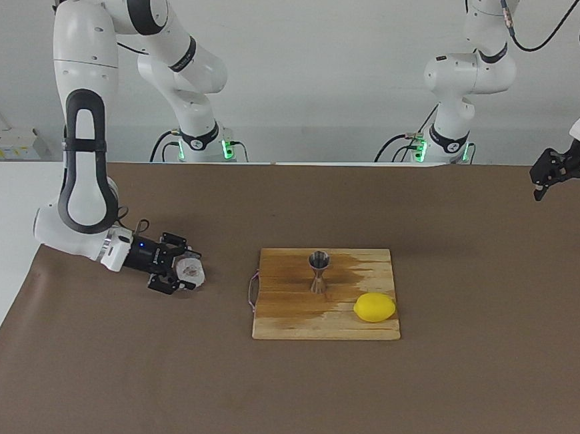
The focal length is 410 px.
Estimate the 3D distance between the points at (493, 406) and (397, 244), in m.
0.432
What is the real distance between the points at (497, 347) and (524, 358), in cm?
6.1
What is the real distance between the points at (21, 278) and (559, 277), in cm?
132.2
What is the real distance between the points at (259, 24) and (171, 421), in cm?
137.1
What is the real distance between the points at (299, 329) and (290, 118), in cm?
123.1
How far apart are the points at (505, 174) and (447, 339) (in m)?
0.582
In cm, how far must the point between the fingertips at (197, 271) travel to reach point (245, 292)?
12.8
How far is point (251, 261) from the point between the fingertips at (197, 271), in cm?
13.3
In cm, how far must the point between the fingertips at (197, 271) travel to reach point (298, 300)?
25.9
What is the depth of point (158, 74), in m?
1.111
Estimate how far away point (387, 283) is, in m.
0.986
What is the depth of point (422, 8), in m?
1.488
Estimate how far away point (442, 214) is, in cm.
113.9
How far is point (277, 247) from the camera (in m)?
1.049
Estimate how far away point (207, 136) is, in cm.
128.5
